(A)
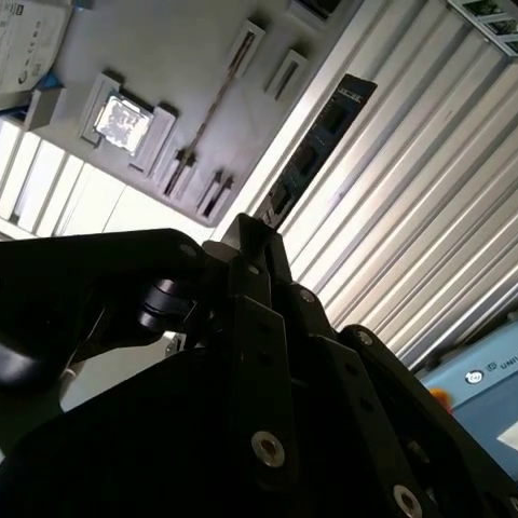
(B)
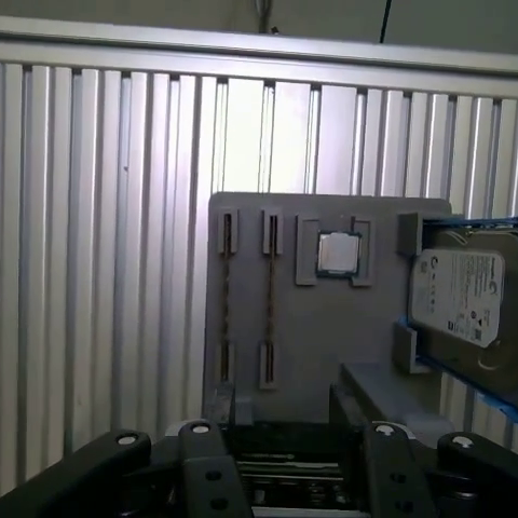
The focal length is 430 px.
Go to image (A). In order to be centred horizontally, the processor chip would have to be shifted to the right.
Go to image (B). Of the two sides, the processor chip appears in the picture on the right.
